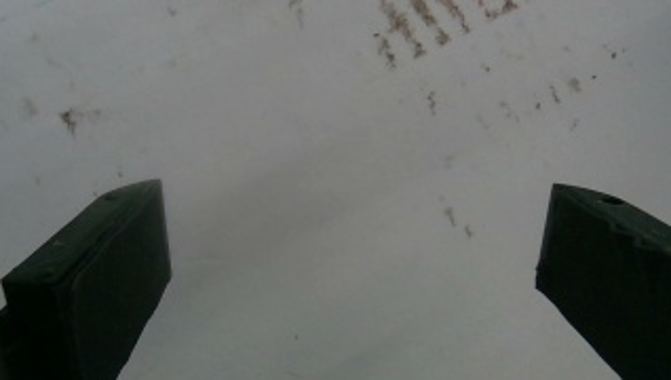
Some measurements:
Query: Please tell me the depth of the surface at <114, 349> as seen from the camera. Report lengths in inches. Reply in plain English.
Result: Seen from the camera, the surface at <114, 349> lies at a depth of 2.9 in.
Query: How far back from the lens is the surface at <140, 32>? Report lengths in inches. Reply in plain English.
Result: The z-distance from the camera to the surface at <140, 32> is 6.1 in.
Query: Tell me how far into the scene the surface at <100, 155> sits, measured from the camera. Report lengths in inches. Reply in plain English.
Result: The scene depth at the surface at <100, 155> is 6.0 in.
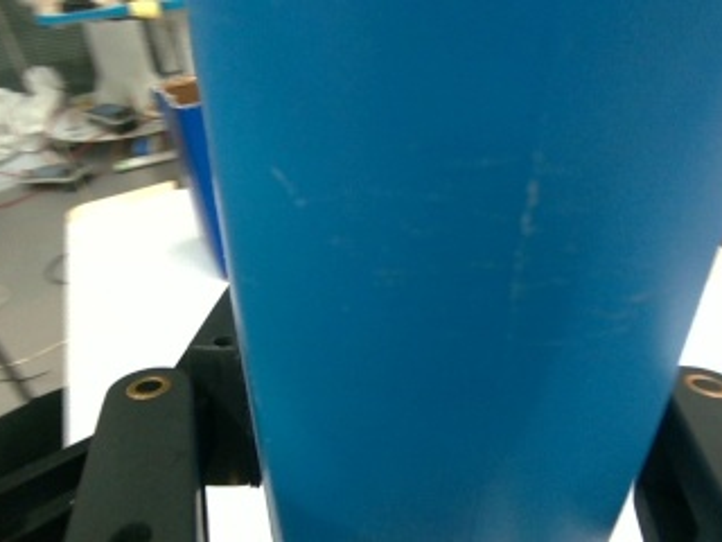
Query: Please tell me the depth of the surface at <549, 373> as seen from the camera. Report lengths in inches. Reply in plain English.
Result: Seen from the camera, the surface at <549, 373> lies at a depth of 2.0 in.
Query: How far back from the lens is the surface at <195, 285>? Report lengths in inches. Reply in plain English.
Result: The z-distance from the camera to the surface at <195, 285> is 18.4 in.
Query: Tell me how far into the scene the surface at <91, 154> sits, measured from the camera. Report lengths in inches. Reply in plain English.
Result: The scene depth at the surface at <91, 154> is 96.0 in.
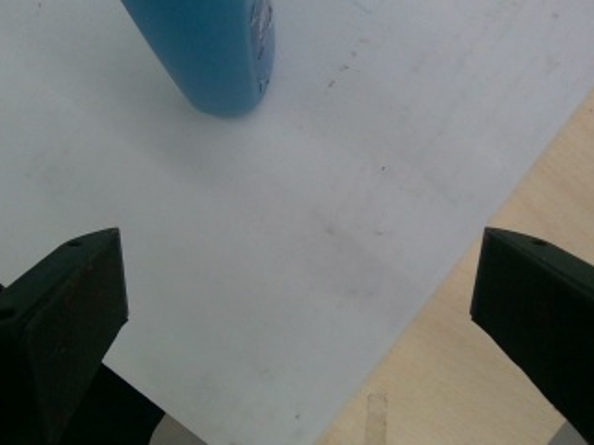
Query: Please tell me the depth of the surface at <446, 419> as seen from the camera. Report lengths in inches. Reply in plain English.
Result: Seen from the camera, the surface at <446, 419> lies at a depth of 10.1 in.
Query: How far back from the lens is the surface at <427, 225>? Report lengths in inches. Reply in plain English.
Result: The z-distance from the camera to the surface at <427, 225> is 9.2 in.
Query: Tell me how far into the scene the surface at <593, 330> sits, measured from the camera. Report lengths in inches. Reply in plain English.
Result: The scene depth at the surface at <593, 330> is 2.8 in.
